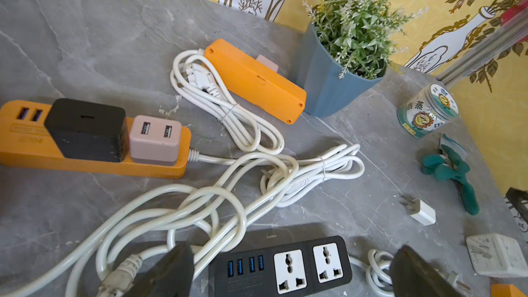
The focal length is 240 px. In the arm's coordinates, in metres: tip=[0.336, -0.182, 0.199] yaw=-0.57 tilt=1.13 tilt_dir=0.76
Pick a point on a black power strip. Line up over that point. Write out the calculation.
Black power strip: at (280, 276)
Spot straight below the gripper: (203, 282)
Error right in the image ≈ 0.073 m
Error up in the image ≈ 0.005 m
Image right, in the arm's axes = (cos(yaw), sin(yaw)) = (cos(-0.57), sin(-0.57)) = (0.842, -0.540)
Image up, in the arm's axes = (-sin(yaw), cos(yaw)) = (0.540, 0.842)
Move = error right × image right + error up × image up = 0.073 × (0.842, -0.540) + 0.005 × (0.540, 0.842) = (0.064, -0.035) m
Goal = tip + move = (0.336, -0.182) + (0.064, -0.035) = (0.400, -0.217) m
Length of the move = √(0.064² + (-0.035)²) = 0.073 m
Lined up to begin with (within 0.02 m)? 0.073 ≥ 0.02, so no
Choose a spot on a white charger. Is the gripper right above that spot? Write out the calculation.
White charger: at (423, 212)
Spot straight below the gripper: (203, 282)
Error right in the image ≈ 0.328 m
Error up in the image ≈ 0.095 m
Image right, in the arm's axes = (cos(yaw), sin(yaw)) = (cos(-0.57), sin(-0.57)) = (0.842, -0.540)
Image up, in the arm's axes = (-sin(yaw), cos(yaw)) = (0.540, 0.842)
Move = error right × image right + error up × image up = 0.328 × (0.842, -0.540) + 0.095 × (0.540, 0.842) = (0.327, -0.097) m
Goal = tip + move = (0.336, -0.182) + (0.327, -0.097) = (0.663, -0.279) m
Length of the move = √(0.327² + (-0.097)²) = 0.341 m
Lined up (within 0.02 m)? 0.341 ≥ 0.02, so no
